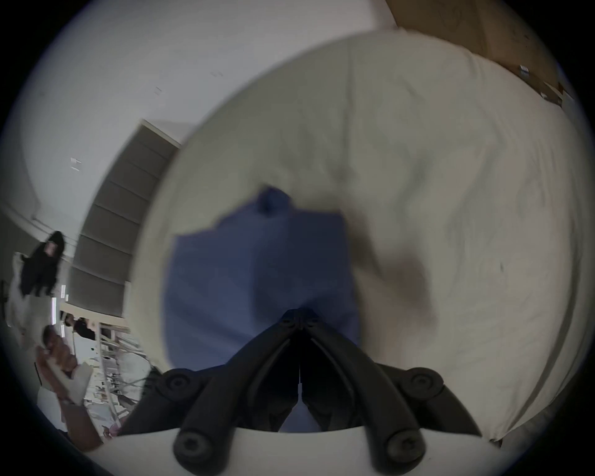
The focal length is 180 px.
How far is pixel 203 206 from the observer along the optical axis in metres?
0.224

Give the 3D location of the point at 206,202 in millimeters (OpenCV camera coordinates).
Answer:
(-128, -50, 222)

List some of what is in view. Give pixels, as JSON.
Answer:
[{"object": "shirt", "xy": [258, 273]}]

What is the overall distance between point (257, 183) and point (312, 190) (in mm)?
68

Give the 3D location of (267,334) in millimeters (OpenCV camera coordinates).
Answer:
(-15, 48, 79)

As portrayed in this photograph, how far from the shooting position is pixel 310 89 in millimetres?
201

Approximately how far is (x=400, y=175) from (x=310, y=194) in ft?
0.230

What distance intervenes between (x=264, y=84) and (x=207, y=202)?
0.351 m

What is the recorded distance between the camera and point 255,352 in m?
0.064

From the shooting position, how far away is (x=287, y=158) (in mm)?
164

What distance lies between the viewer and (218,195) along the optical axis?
21.0 cm

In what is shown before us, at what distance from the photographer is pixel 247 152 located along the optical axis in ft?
0.687

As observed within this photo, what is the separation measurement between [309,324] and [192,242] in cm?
19.6

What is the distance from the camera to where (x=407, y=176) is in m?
0.103

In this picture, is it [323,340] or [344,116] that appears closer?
[323,340]

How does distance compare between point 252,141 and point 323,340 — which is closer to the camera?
point 323,340

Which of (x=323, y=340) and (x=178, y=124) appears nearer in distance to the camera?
(x=323, y=340)

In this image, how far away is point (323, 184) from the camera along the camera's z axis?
0.134 metres
